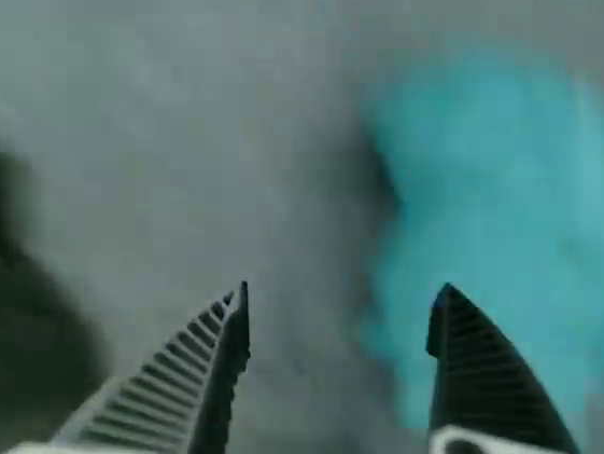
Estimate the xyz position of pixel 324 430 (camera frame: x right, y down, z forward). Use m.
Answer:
(0.013, 0.117, 0.282)

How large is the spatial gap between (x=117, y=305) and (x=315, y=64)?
209mm

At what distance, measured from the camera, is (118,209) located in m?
0.306

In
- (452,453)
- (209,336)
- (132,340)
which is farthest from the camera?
(132,340)

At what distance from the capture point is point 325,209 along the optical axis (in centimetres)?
31.3

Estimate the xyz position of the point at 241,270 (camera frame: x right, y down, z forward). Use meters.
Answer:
(-0.037, 0.027, 0.300)

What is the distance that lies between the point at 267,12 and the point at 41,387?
0.279 meters

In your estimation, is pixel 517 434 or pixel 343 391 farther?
pixel 343 391

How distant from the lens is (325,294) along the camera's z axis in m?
0.302

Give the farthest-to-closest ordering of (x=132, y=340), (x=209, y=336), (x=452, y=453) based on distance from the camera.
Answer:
(x=132, y=340), (x=209, y=336), (x=452, y=453)

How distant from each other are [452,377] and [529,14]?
34.3cm

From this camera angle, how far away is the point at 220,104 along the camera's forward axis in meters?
0.333

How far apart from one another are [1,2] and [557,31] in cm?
39.9

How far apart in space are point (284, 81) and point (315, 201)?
3.61 inches

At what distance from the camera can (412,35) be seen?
351mm

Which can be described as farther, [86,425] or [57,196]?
[57,196]

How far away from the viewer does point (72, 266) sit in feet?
0.969

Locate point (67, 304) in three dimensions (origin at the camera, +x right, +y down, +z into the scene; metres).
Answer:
(-0.139, 0.046, 0.287)

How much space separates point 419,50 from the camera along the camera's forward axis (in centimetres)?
34.2

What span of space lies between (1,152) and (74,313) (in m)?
0.123

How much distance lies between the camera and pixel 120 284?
293 mm

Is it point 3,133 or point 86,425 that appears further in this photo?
point 3,133

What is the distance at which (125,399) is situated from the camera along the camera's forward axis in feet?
0.288
